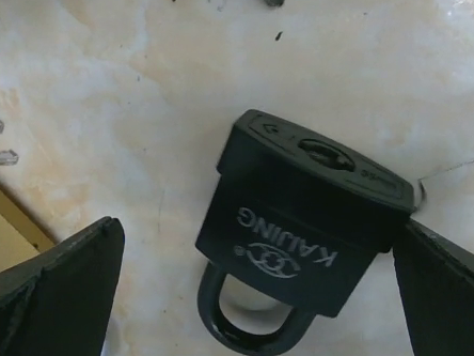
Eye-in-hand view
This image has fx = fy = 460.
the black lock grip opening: 5.0 centimetres.
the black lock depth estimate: 13.0 centimetres.
